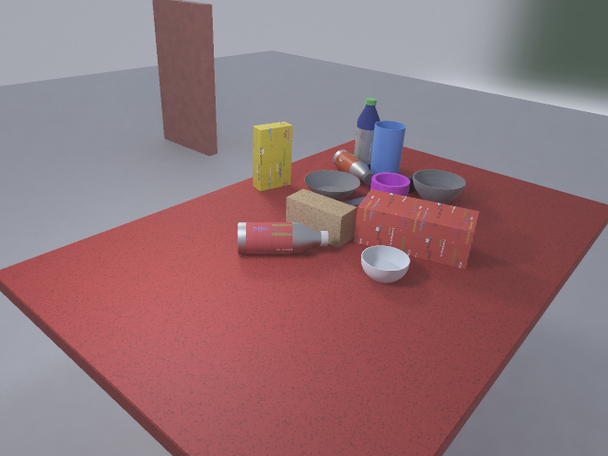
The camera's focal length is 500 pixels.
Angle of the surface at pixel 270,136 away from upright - 0°
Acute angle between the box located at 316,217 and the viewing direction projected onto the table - 54°
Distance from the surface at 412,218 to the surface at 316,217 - 19.2 centimeters
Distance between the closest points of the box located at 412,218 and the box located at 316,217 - 0.6 centimeters
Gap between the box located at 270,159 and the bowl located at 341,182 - 4.5 centimeters
